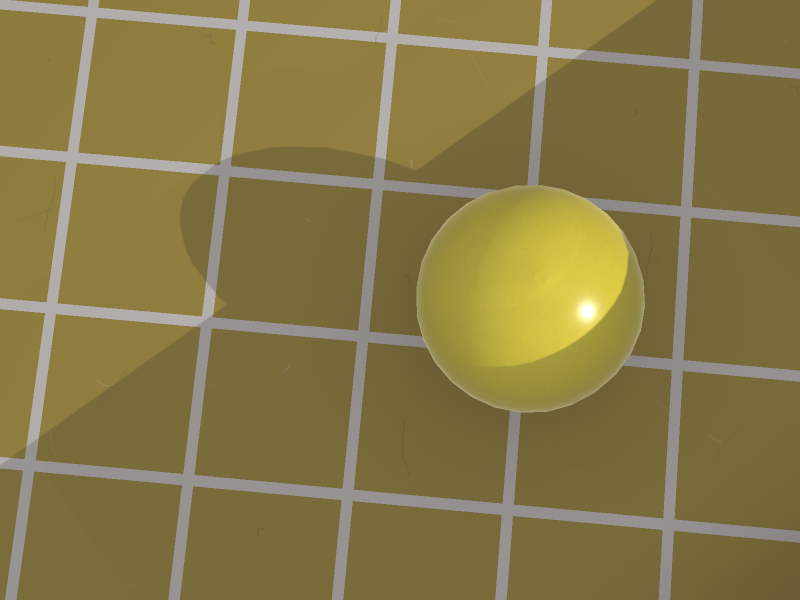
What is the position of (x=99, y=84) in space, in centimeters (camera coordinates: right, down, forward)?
(-8.4, -6.0, 36.4)

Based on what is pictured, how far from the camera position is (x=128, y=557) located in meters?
0.342

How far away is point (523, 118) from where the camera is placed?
0.362 metres

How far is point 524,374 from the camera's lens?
303mm

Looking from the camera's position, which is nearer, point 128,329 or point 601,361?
point 601,361

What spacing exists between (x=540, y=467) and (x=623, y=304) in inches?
2.43

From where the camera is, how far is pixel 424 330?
0.318 metres

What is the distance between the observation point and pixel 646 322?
0.352 meters

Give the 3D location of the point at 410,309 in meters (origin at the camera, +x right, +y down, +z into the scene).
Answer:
(0.003, 0.003, 0.353)

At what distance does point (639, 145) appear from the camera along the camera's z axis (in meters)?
0.361

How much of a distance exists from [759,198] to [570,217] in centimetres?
8.0

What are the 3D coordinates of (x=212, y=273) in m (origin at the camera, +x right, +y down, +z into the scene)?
(-0.051, -0.007, 0.355)

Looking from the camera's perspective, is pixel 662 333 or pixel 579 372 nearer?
pixel 579 372

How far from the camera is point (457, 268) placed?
0.304 meters

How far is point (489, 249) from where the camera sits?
301 millimetres

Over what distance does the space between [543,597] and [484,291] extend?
0.300ft

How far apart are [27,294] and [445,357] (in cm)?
12.1

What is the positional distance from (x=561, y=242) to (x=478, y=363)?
0.113ft

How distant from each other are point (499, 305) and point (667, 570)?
0.095m

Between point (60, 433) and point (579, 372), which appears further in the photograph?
point (60, 433)

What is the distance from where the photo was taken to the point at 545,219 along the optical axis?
30.3 cm
